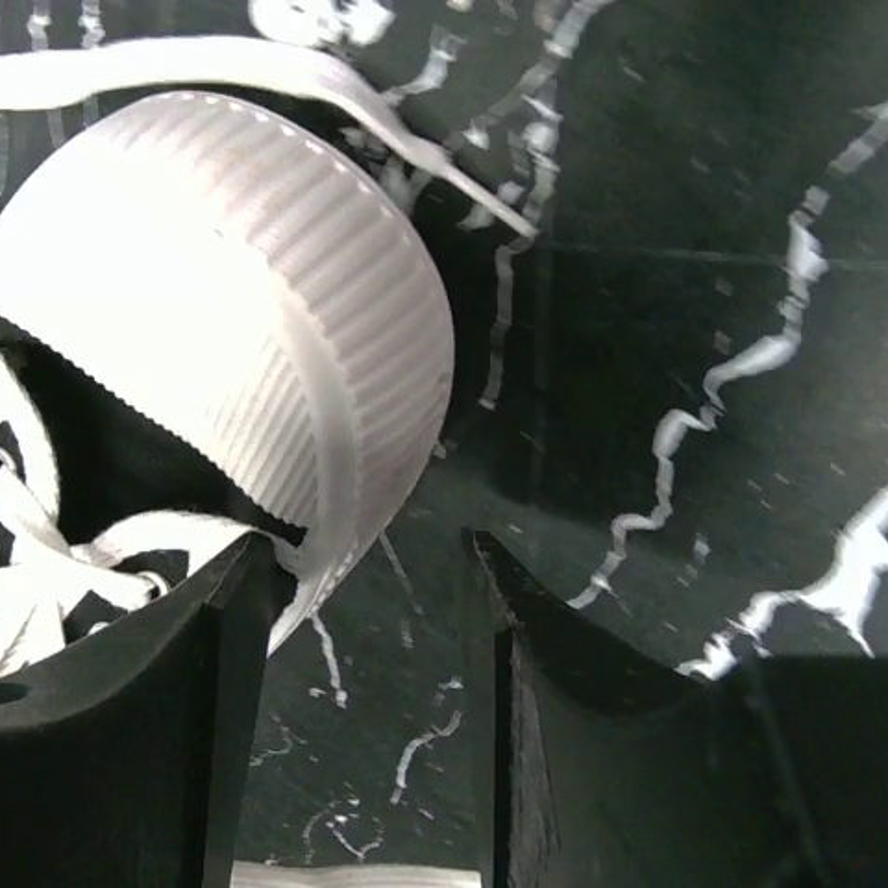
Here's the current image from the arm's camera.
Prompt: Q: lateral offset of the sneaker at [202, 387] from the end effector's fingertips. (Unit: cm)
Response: 2.4 to the left

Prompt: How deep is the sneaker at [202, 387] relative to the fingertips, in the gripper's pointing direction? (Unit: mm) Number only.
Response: 9

